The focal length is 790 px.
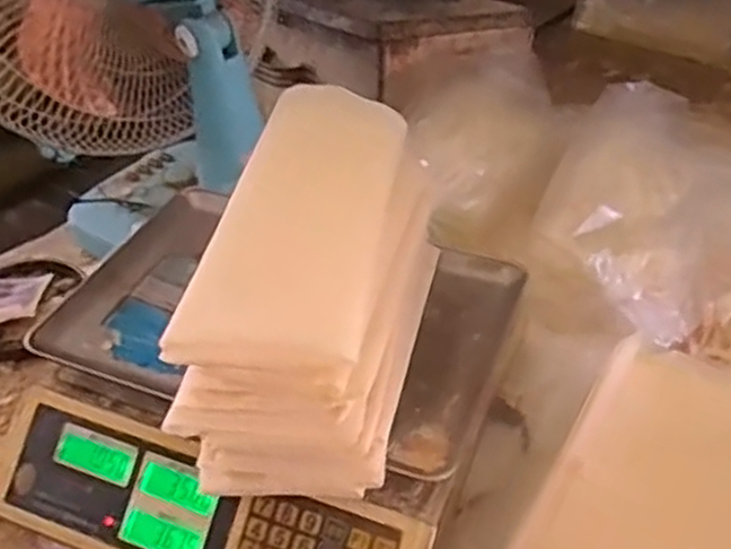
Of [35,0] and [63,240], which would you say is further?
[63,240]

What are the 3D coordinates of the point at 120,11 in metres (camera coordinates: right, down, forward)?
(-0.245, -0.262, 0.804)

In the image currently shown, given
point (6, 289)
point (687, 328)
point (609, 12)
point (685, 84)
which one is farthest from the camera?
point (609, 12)

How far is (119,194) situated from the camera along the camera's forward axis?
3.002 ft

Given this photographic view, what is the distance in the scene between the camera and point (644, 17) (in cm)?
128.8

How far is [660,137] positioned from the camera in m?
0.819

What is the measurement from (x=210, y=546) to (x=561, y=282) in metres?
0.374

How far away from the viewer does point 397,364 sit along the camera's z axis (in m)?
0.534

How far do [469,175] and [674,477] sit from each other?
36.2 centimetres

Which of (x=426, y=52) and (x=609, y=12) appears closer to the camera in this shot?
(x=426, y=52)

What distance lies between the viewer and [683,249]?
70.0cm

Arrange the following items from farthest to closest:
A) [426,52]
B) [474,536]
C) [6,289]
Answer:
1. [426,52]
2. [6,289]
3. [474,536]

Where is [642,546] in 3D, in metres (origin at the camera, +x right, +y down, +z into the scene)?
(0.184, 0.181, 0.517)

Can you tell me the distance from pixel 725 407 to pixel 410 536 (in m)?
0.276

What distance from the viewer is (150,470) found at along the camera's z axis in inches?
22.61

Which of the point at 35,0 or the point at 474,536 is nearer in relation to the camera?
the point at 474,536

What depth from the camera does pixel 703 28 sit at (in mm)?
1256

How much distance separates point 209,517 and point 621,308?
381 millimetres

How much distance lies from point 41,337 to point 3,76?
298 mm

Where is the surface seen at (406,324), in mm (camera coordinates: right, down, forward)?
(29, 36, 562)

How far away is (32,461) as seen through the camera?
1.966ft

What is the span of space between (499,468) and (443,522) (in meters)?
0.110

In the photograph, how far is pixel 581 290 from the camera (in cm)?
69.8
